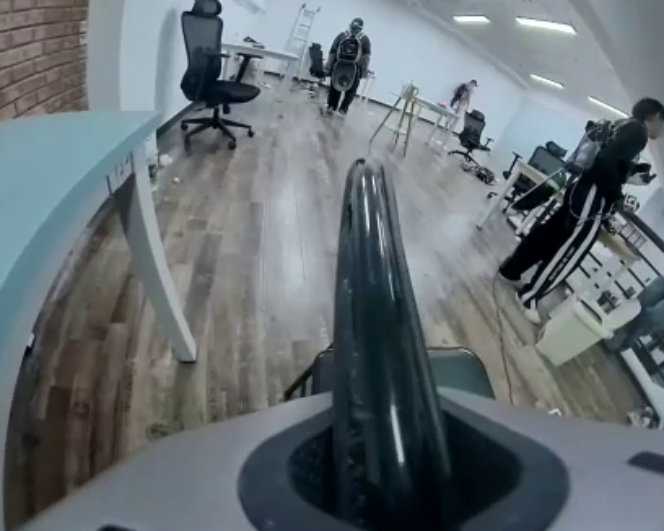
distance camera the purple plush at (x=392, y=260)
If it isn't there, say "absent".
absent
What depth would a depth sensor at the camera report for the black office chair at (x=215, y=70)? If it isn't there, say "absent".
Around 1.74 metres.
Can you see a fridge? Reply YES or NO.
NO.
